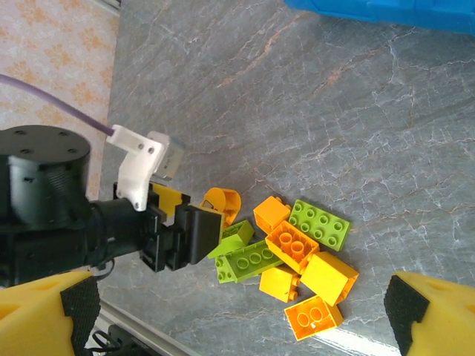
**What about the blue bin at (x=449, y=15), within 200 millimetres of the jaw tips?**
nope

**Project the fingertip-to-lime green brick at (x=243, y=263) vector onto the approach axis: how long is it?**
175 millimetres

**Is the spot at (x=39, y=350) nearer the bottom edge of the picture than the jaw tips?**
yep

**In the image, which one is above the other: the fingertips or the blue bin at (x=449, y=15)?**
the blue bin at (x=449, y=15)

